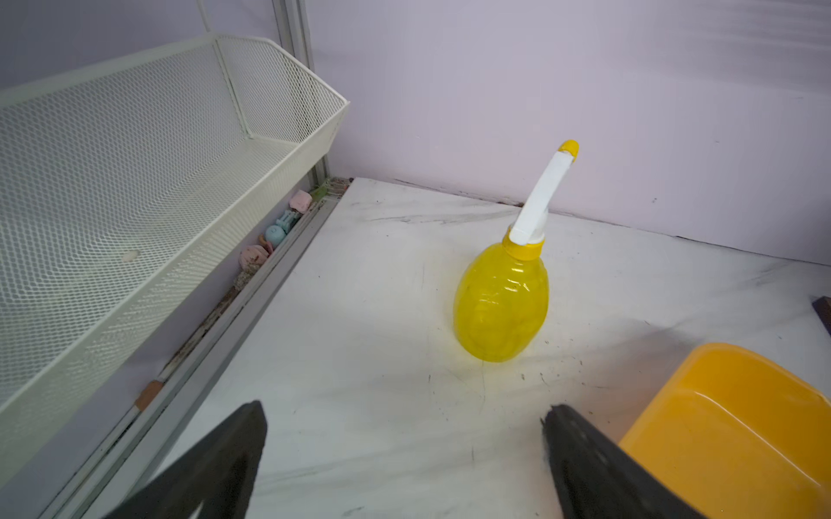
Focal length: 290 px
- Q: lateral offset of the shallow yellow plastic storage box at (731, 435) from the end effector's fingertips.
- 29.5 cm to the right.
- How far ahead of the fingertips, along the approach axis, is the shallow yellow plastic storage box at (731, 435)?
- 10.5 cm.
